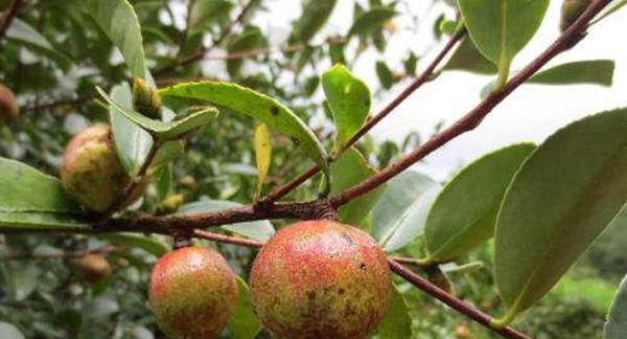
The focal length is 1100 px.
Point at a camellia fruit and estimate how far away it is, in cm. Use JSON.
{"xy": [94, 170], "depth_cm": 38.2}
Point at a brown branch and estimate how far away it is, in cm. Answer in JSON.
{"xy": [374, 119], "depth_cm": 36.0}
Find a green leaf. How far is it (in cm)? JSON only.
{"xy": [253, 109], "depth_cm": 33.0}
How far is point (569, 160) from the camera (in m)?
0.325
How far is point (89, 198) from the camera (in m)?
0.381
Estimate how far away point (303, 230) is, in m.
0.315
